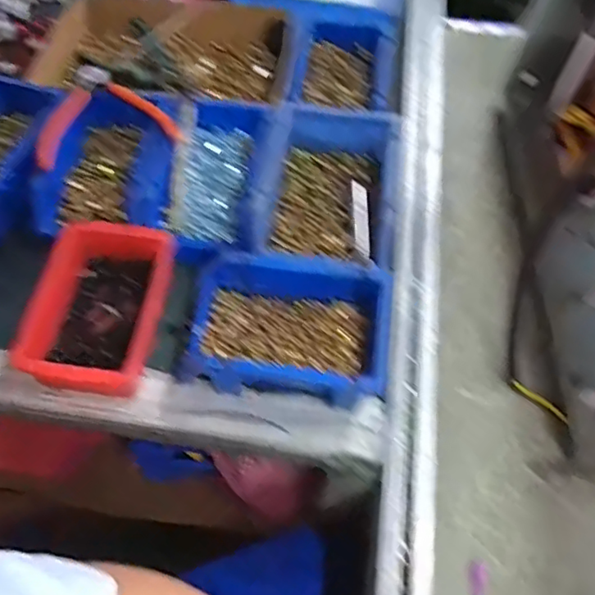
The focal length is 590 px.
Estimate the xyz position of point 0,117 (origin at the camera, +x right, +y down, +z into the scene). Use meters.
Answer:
(-0.309, -0.187, 0.599)

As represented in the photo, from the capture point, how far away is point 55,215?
0.555 meters

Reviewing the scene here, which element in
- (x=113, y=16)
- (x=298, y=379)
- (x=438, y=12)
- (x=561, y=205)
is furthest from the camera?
(x=438, y=12)

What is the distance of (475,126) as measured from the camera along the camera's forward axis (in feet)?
2.300

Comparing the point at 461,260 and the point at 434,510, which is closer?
the point at 434,510

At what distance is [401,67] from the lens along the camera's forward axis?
29.45 inches

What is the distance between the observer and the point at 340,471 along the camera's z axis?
48.2 cm

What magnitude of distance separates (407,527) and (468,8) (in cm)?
74.3

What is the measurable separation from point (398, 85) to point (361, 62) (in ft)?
0.185

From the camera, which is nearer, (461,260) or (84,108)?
(84,108)

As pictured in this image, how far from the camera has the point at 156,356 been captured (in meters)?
0.520

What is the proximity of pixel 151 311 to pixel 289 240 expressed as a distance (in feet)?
0.500

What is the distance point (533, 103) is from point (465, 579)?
0.514m

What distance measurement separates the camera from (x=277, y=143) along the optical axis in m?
0.544

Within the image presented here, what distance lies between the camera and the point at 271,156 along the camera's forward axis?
537mm

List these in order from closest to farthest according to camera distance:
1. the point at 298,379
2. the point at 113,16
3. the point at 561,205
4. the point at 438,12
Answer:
the point at 298,379 → the point at 561,205 → the point at 113,16 → the point at 438,12

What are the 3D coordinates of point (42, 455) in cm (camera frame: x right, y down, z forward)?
(-37.9, 23.4, 86.6)

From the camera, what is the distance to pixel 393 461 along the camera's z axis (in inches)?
19.64

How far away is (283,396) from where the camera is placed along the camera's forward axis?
19.20 inches

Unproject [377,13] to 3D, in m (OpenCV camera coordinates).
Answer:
(0.091, -0.325, 0.671)

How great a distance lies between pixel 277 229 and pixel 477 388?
235mm

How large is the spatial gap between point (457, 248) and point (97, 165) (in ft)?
1.258

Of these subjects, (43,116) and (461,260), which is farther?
(461,260)
